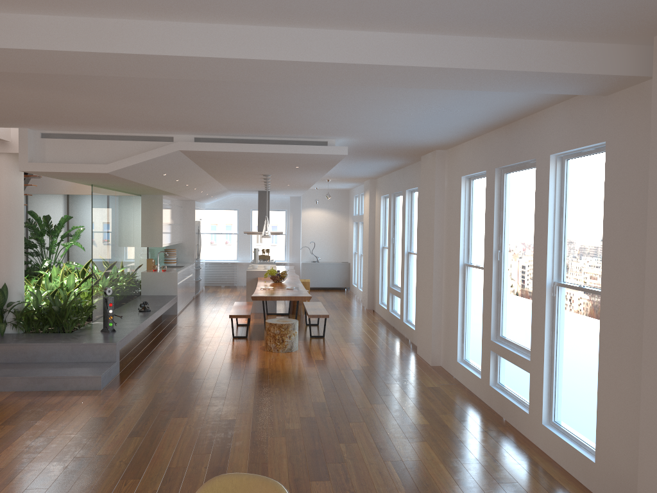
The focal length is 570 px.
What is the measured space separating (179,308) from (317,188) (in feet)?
17.5

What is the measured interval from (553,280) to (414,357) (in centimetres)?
345

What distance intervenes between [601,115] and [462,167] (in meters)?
2.73

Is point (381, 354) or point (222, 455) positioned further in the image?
point (381, 354)

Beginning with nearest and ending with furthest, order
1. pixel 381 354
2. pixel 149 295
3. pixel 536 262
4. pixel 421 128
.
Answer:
pixel 536 262
pixel 421 128
pixel 381 354
pixel 149 295

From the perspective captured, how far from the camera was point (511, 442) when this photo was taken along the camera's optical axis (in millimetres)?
4665

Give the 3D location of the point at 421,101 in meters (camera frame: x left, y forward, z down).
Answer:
(-0.70, 4.32, -1.10)

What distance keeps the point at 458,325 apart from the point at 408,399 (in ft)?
3.98

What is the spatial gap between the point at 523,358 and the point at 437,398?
125 centimetres

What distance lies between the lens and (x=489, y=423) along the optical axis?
5117mm

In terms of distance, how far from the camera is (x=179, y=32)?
2.94 metres

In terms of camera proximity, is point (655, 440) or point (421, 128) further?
point (421, 128)

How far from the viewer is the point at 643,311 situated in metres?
3.31

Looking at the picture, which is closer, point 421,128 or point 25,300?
point 421,128

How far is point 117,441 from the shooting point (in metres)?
4.57

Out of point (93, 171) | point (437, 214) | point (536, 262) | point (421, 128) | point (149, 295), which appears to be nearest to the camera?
point (536, 262)

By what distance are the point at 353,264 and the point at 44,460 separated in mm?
11062

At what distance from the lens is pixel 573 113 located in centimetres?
410

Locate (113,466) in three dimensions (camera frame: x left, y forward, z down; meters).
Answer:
(1.55, 4.10, 1.58)

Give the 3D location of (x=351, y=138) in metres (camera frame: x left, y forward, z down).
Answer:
(-0.25, 6.20, -1.18)

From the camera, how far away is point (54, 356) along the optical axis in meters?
6.46

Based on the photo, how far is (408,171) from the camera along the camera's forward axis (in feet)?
29.5

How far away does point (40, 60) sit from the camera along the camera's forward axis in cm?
307
